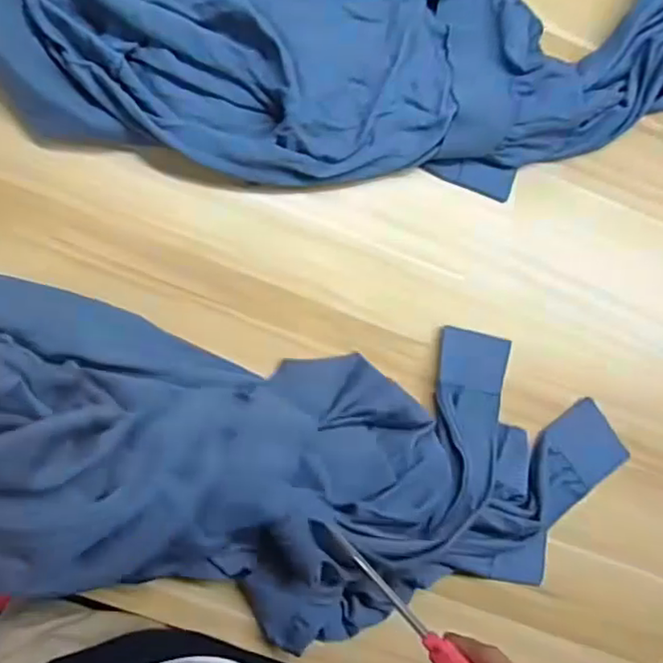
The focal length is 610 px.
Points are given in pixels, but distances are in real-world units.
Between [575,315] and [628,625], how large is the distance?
346mm

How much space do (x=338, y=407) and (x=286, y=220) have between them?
191 millimetres

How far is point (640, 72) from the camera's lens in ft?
2.177

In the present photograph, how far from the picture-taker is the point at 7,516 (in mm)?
375

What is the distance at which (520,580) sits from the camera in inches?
25.18

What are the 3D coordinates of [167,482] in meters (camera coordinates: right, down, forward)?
(-0.132, 0.121, 0.465)

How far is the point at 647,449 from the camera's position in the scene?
0.729m

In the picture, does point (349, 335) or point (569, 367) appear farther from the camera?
point (569, 367)

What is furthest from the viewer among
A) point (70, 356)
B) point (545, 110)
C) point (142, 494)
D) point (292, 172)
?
point (545, 110)

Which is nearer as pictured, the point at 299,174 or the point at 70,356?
the point at 70,356

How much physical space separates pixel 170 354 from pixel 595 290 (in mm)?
423

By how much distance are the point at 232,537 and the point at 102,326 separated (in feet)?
0.719

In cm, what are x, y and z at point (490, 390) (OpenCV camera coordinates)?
(14.9, 5.9, 63.6)

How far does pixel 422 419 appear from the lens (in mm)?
599

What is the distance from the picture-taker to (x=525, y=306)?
2.148 ft

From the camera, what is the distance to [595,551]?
0.744 meters

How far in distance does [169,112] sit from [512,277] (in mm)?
372

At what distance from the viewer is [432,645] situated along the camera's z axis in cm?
38.5

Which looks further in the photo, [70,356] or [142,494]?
[70,356]

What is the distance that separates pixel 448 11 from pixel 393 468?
0.443 metres

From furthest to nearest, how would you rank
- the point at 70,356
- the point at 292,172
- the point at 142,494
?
the point at 292,172 → the point at 70,356 → the point at 142,494

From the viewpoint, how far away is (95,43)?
496 millimetres

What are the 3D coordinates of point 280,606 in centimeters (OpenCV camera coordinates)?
(-5.1, 25.5, 55.9)
